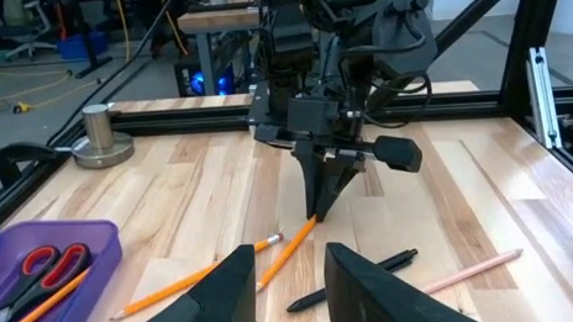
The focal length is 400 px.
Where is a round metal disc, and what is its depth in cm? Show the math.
Location: (94, 158)
Edges: (75, 155), (133, 146)
Size in the image = √((133 - 75)² + (155 - 146)²) = 59 px
Physical size ≈ 9.0 cm
Depth = focal length · physical size / size in the image = 400 · 9.0 / 59 = 61.0 cm
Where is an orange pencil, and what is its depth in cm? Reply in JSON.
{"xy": [274, 238], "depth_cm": 43.4}
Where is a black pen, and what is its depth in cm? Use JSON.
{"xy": [400, 260], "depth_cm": 38.5}
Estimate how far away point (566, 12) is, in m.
3.393
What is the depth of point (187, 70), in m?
2.513
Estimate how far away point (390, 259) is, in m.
0.387
